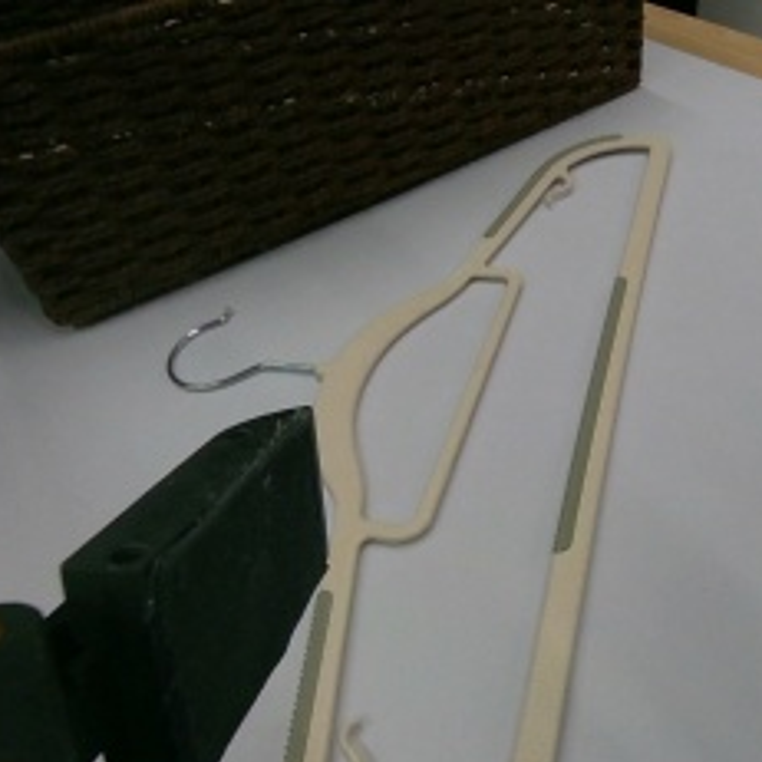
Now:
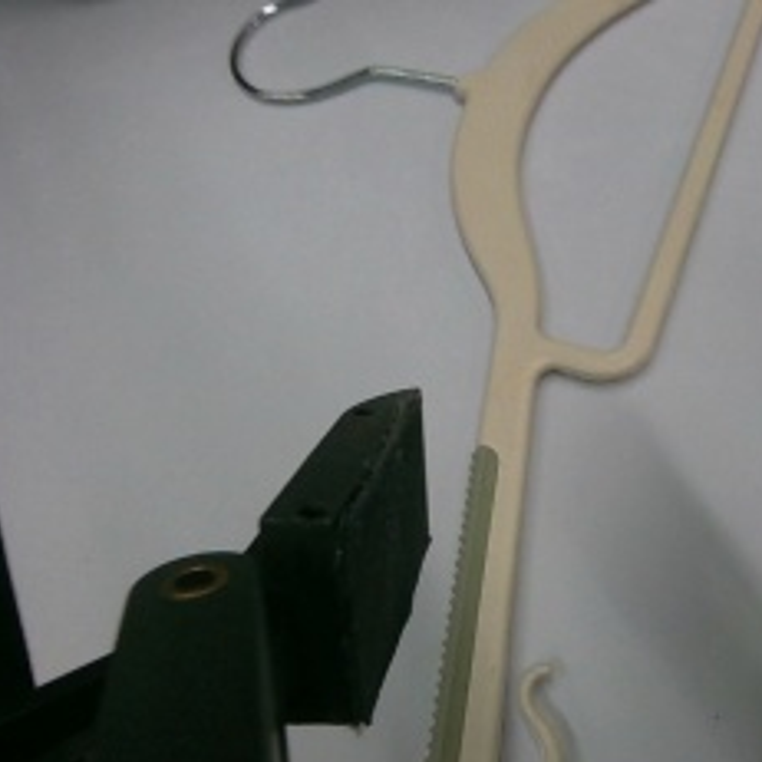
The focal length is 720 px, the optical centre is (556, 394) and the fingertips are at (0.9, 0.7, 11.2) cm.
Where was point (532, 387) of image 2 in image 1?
[357, 552]
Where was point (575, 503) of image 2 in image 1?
[382, 619]
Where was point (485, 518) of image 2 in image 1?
[322, 634]
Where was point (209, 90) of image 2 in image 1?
[150, 385]
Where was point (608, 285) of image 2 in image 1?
[408, 483]
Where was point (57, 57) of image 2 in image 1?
[44, 371]
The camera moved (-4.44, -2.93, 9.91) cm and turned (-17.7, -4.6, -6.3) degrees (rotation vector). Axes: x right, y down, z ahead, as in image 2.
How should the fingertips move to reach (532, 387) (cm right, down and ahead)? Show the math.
Match in image 1: (357, 552)
Lens distortion: small
With the camera's turn undone = (357, 552) rotated by (17.7, 4.6, 6.3) degrees = (417, 308)
Disparity in x = 417 - 532 = -115 px
Pixels from centre = 417 - 556 = -139 px
Depth = (focal length * move right - pixels from centre * move ahead) / disparity = (720 * (-4.44) - (-139) * 9.91) / (-115) = (-3196.8 - (-1377.49)) / (-115) = -1819.31 / (-115) = 15.8 cm
Right of the camera = (x - centre x) * depth / focal length = (532 - 556) * 15.8 / 720 = -0.5 cm
Down from the camera = (y - centre y) * depth / focal length = (387 - 394) * 15.8 / 720 = -0.2 cm
Offset = (right, down, depth) - fingertips = (-0.5, -0.2, 15.8) - (0.9, 0.7, 11.2) = (-1.4, -0.9, 4.6) cm
Is that point where the fingertips would close? no
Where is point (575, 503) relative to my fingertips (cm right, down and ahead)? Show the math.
Match in image 1: (382, 619)
Lens distortion: small
With the camera's turn undone = (382, 619) rotated by (17.7, 4.6, 6.3) degrees = (438, 372)
Disparity in x = 438 - 575 = -137 px
Pixels from centre = 438 - 556 = -118 px
Depth = (focal length * move right - pixels from centre * move ahead) / disparity = (720 * (-4.44) - (-118) * 9.91) / (-137) = (-3196.8 - (-1169.38)) / (-137) = -2027.42 / (-137) = 14.8 cm
Right of the camera = (x - centre x) * depth / focal length = (575 - 556) * 14.8 / 720 = 0.4 cm
Down from the camera = (y - centre y) * depth / focal length = (503 - 394) * 14.8 / 720 = 2.2 cm
Offset = (right, down, depth) - fingertips = (0.4, 2.2, 14.8) - (0.9, 0.7, 11.2) = (-0.5, 1.5, 3.6) cm
Is that point where the fingertips would close? no
